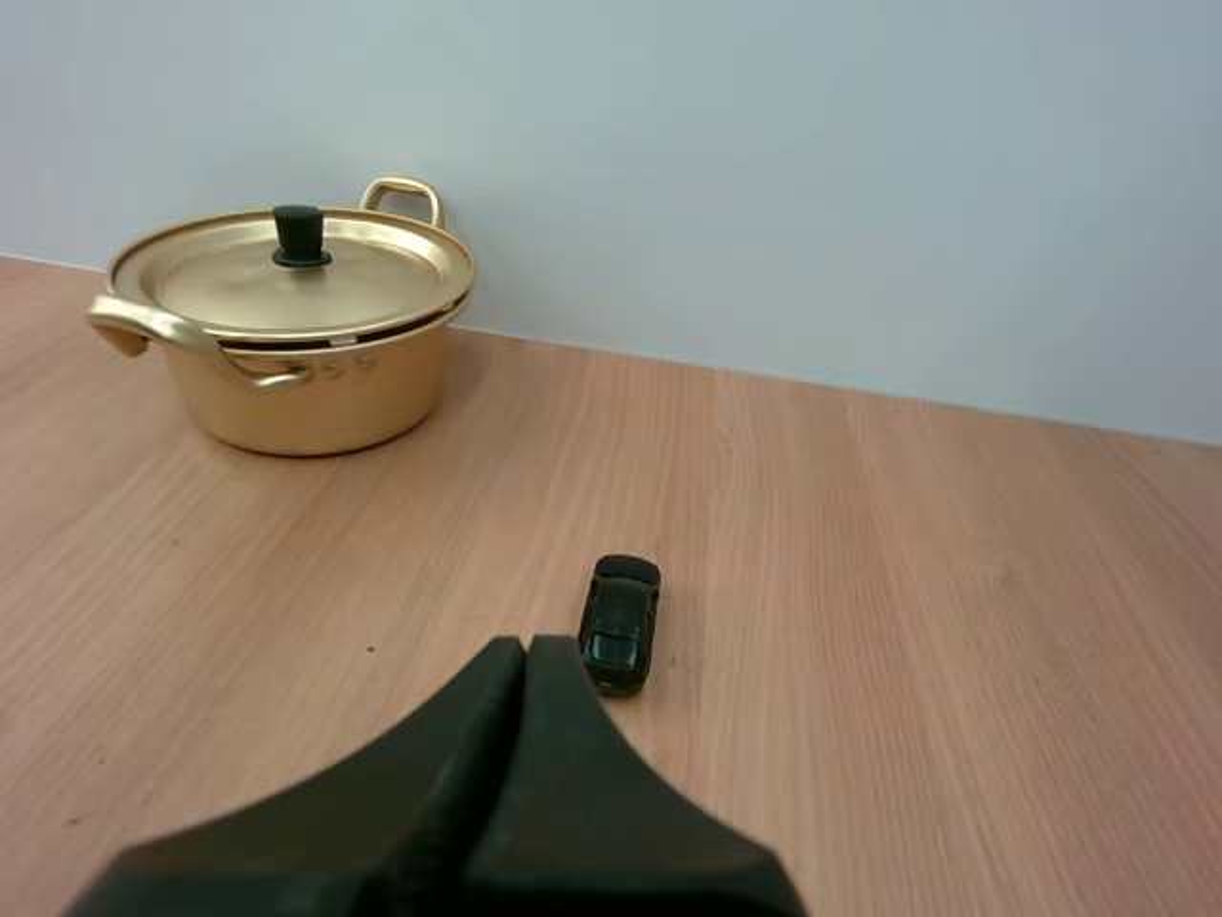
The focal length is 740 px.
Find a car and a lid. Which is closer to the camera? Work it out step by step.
Car: at (625, 587), depth: about 28.6 cm
Lid: at (333, 276), depth: about 35.7 cm
Compare the depths: 28.6 < 35.7
Answer: car
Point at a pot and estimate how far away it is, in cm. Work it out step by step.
Position in the image: (298, 319)
Opposite edges: (169, 358), (471, 291)
Size in the image = sqrt((471 - 169)^2 + (358 - 291)^2) = 309 px
Real size: about 13.6 cm
Depth = focal length * real size / size in the image = 740 * 13.6 / 309 = 32.6 cm
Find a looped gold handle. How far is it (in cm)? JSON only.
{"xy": [384, 186], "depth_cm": 44.0}
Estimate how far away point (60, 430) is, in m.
0.36
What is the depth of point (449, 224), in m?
0.46
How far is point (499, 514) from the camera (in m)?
0.34
